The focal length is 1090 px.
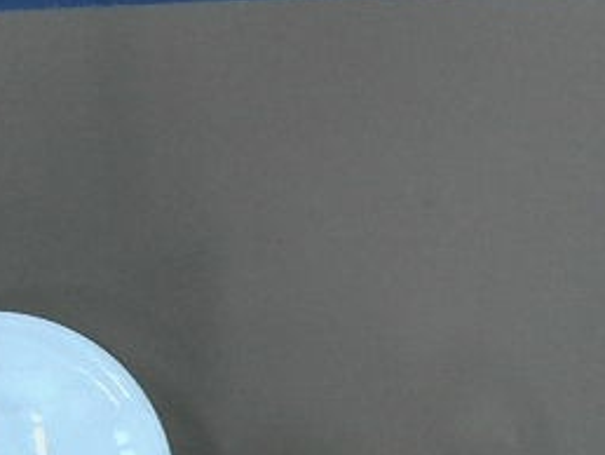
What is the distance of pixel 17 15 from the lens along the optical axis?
0.331 metres

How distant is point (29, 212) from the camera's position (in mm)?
325

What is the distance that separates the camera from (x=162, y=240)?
32.2cm

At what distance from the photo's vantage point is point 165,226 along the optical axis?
322mm

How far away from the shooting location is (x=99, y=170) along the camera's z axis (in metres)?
0.325

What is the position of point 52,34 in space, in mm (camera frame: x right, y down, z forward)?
(-74, -57, 330)

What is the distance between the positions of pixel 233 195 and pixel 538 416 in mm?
109

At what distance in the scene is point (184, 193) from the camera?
32.3 centimetres

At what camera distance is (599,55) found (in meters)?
0.319

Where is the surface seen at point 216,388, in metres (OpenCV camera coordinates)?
(-0.025, 0.047, 0.316)

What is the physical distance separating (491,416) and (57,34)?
0.170m

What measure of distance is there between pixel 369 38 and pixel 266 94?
34mm

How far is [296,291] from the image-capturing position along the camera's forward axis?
1.041 ft

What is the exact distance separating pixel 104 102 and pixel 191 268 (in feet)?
0.182

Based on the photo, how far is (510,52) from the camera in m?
0.321

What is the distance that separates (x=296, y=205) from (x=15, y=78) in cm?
9.2

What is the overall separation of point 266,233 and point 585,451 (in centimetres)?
11.1

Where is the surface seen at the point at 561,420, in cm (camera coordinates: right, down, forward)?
(7.4, 5.5, 30.8)
